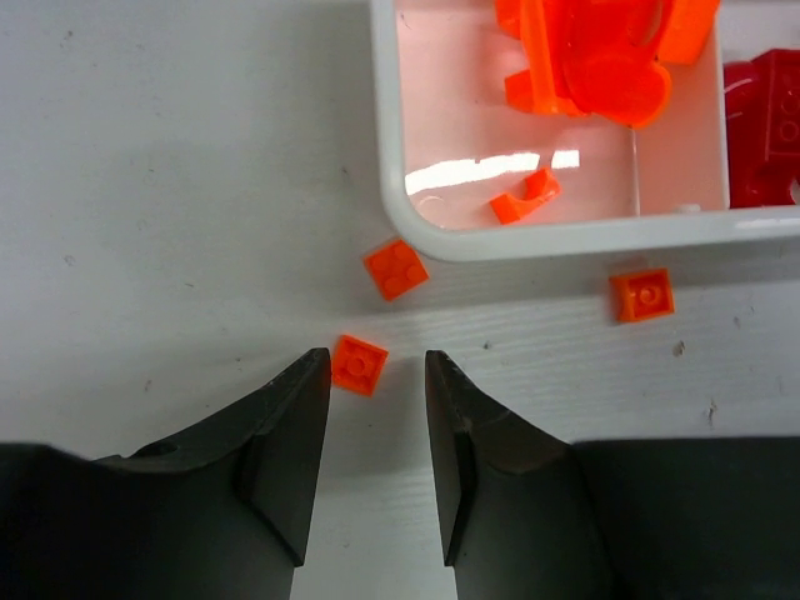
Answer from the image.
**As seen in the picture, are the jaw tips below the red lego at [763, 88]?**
Yes

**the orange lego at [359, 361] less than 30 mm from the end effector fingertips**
Yes

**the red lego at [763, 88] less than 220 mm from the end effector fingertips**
Yes

